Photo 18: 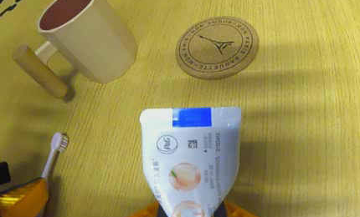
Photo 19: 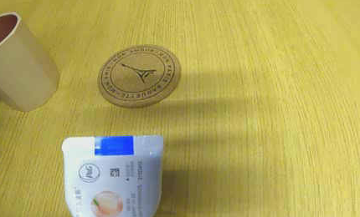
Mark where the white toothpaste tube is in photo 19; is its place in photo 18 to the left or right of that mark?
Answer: right
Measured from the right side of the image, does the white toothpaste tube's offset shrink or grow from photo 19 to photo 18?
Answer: shrink
